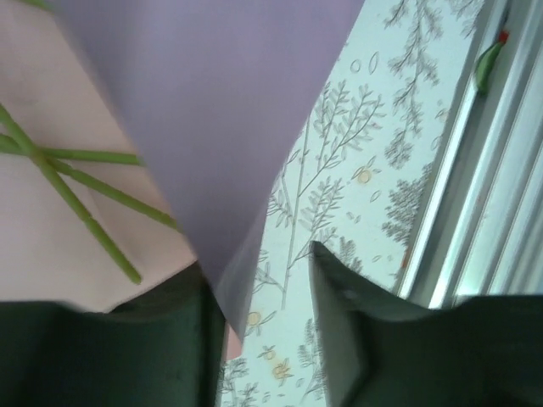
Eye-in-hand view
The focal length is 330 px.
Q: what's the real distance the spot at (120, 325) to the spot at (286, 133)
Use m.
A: 0.149 meters.
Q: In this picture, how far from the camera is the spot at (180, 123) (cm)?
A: 16.0 centimeters.
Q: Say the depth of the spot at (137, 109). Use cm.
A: 15.6 centimeters.
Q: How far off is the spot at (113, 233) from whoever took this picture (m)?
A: 0.169 meters.
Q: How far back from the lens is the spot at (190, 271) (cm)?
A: 10.3 centimeters.
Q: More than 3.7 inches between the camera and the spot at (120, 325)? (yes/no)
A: No.
